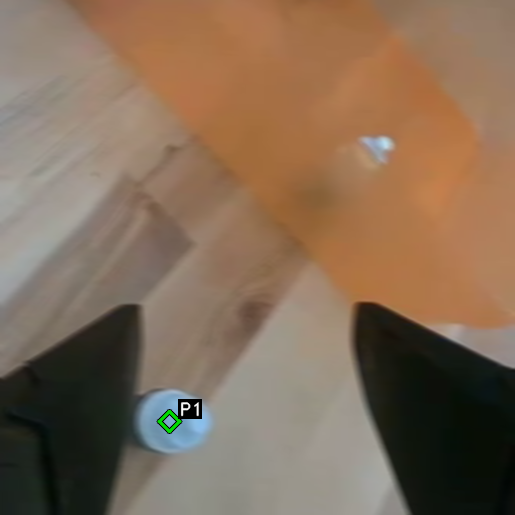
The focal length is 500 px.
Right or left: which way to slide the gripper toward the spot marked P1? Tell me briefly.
Left, as far as I can tell.

